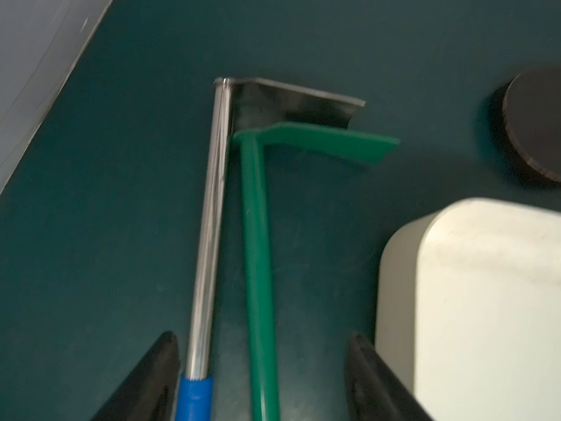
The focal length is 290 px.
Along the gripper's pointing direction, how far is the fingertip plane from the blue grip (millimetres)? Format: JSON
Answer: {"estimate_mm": 54}
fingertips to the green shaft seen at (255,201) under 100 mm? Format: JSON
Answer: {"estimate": false}
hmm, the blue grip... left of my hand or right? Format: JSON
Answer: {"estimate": "left"}
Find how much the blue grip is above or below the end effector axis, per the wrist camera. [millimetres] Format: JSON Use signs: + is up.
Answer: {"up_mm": -149}
